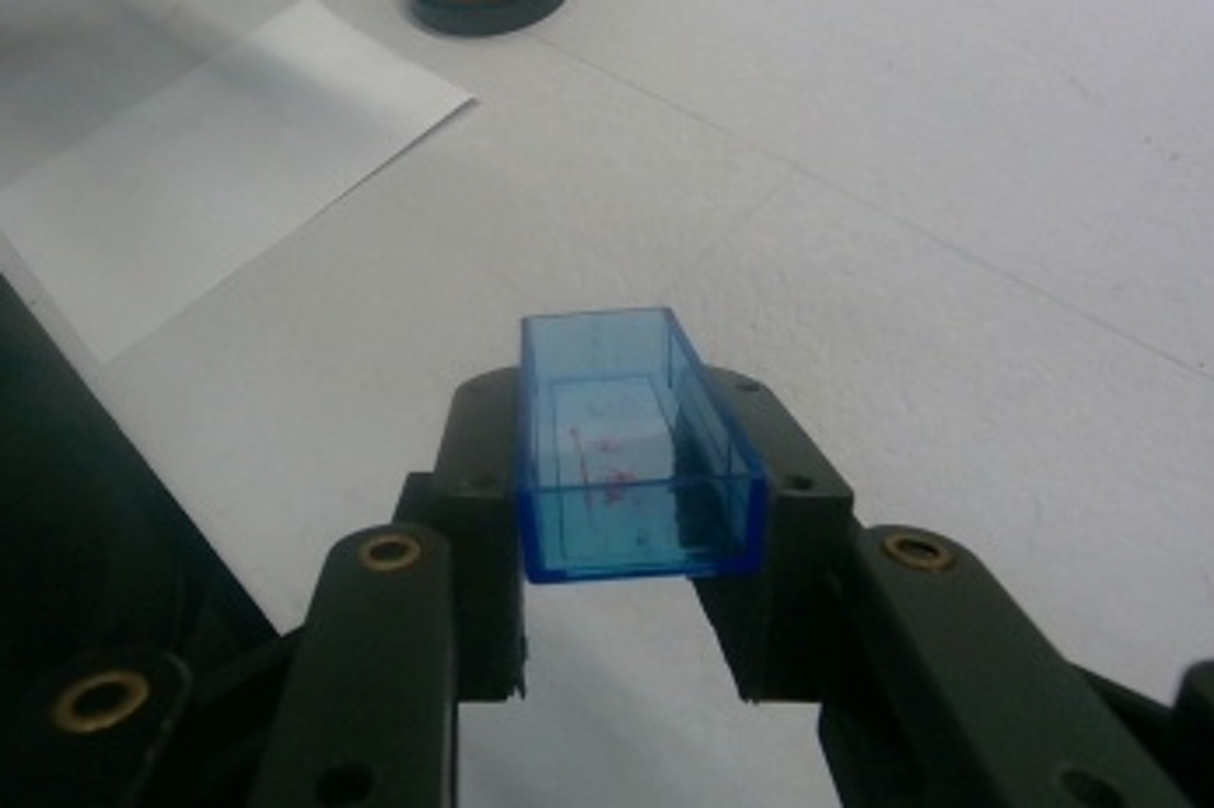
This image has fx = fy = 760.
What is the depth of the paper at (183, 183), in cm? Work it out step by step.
Real span: about 14.9 cm
Edge pixels: (44, 283), (377, 45)
Span in pixels = sqrt((377 - 44)^2 + (283 - 45)^2) = 409 px
Distance = focal length * real span / span in pixels = 760 * 14.9 / 409 = 27.7 cm
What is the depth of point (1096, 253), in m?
0.208
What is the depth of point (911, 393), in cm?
19.2
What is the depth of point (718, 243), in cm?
22.6
